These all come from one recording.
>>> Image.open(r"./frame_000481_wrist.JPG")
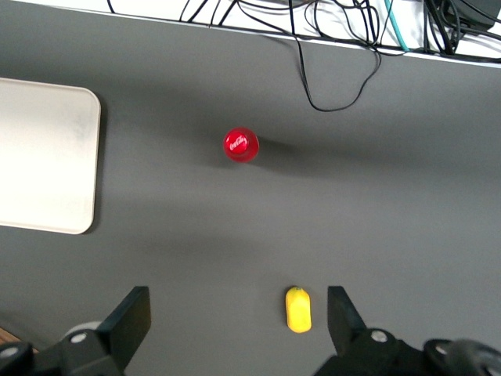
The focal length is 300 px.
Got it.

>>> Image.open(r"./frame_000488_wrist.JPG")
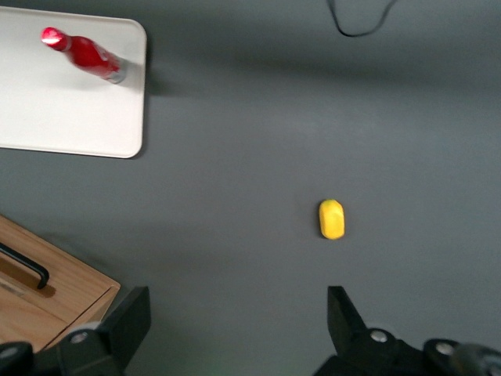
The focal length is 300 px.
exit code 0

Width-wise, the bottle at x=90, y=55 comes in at 49 millimetres.
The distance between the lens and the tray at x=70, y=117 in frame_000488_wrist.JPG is 606 millimetres.
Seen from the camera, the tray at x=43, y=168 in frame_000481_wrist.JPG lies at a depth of 553 millimetres.
